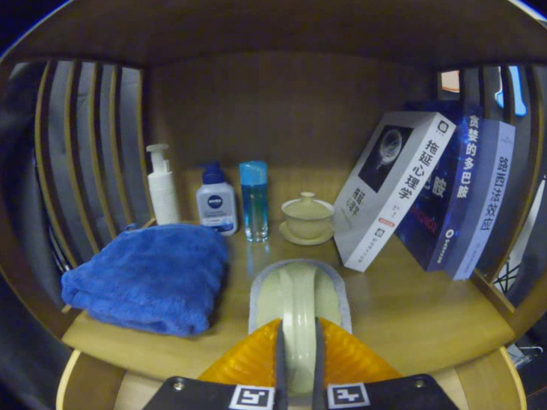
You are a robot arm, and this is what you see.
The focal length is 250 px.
Which direction should a lid resting on the white pump bottle at pixel (163, 185) be shifted in the image to cover the blue bottle at pixel (254, 200) instead, left or right? Format: JSON
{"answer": "right"}
Would a person facing the camera need to reach to their right to get the folded blue towel at pixel (149, 275)? Format: JSON
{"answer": "yes"}
Starting at the white pump bottle at pixel (163, 185) in the picture, which horizontal direction leads toward the blue bottle at pixel (254, 200), right or left? Format: JSON
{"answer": "right"}
